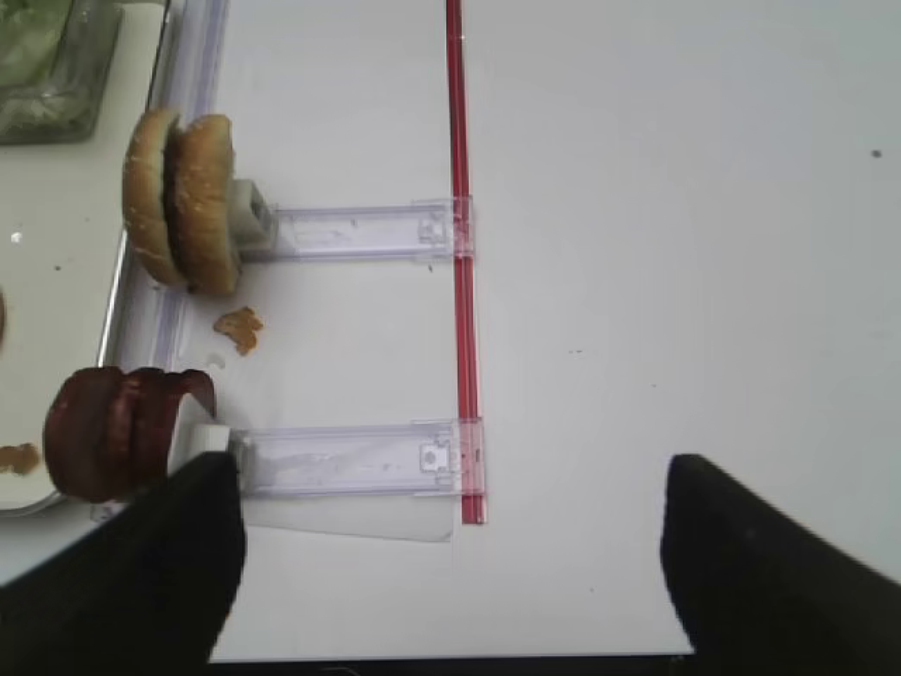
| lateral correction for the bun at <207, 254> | left 117 millimeters |
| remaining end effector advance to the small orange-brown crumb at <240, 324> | 253 millimeters |
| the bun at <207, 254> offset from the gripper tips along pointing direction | 221 millimeters |
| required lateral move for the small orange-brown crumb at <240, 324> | left |
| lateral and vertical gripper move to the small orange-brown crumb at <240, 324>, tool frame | left 116 millimeters; down 69 millimeters |
